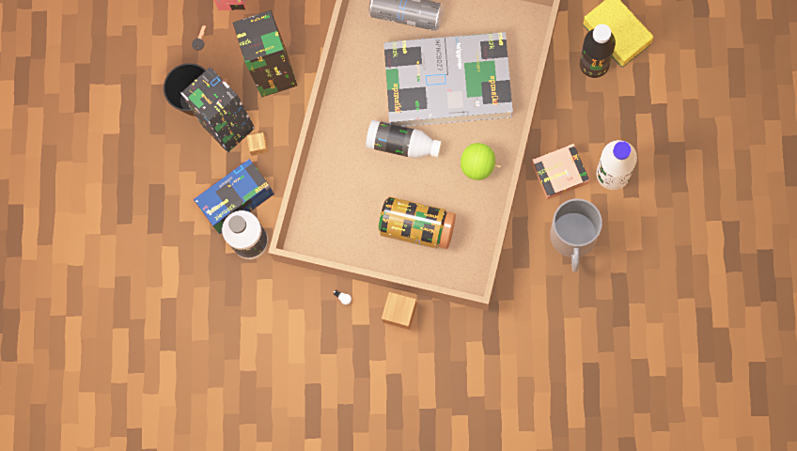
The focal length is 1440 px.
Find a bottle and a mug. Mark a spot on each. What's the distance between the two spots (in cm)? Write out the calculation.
Bottle: at (617, 164), depth ≈ 248.7 cm
Mug: at (575, 229), depth ≈ 259.8 cm
Offset in the image plane ≈ 12.7 cm
Depth offset = 259.8 - 248.7 = 11.1 cm
Total distance = sqrt(offset in the image plane^2 + depth offset^2) = sqrt(12.7^2 + 11.1^2) = 16.9 cm
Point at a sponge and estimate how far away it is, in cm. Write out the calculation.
Location: (621, 28)
Opposite edges: (597, 7), (639, 53)
Apparent size = sqrt((639 - 597)^2 + (53 - 7)^2) = 62 px
Actual size ≈ 11.6 cm
Distance = focal length * actual size / apparent size = 1440 * 11.6 / 62 = 269.4 cm
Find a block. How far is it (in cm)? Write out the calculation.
Location: (398, 311)
Opposite edges: (395, 325), (403, 296)
Apparent size = sqrt((403 - 395)^2 + (325 - 296)^2) = 30 px
Actual size ≈ 5.3 cm
Distance = focal length * actual size / apparent size = 1440 * 5.3 / 30 = 254.4 cm
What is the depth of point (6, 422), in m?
2.581
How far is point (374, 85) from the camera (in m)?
2.679
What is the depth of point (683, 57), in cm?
266.2
